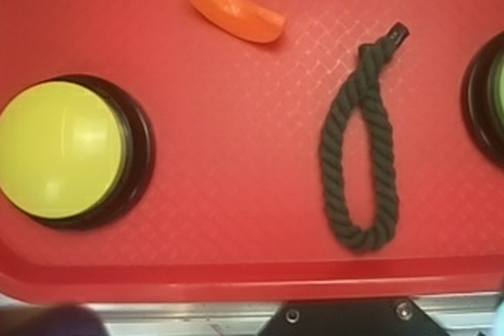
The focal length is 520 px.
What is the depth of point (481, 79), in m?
0.288
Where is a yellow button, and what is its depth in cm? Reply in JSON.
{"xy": [58, 145], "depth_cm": 26.2}
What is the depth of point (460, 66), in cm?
30.4
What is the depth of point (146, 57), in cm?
30.1
